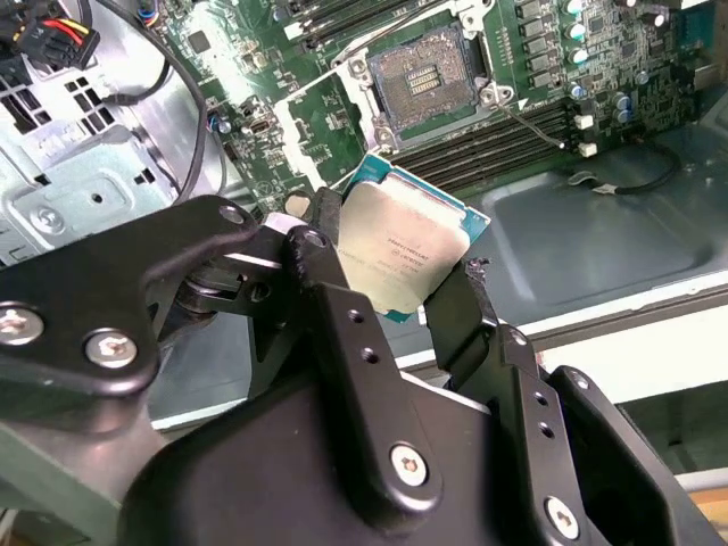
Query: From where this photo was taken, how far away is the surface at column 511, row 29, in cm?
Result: 26.7 centimeters
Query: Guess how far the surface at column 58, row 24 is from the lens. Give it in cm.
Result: 22.9 centimeters
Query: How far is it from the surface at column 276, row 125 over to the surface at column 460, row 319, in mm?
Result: 220 millimeters
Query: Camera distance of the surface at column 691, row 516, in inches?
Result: 3.3 inches
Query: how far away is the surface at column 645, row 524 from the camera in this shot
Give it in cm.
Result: 8.3 centimeters
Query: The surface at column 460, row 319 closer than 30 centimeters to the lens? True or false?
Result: True
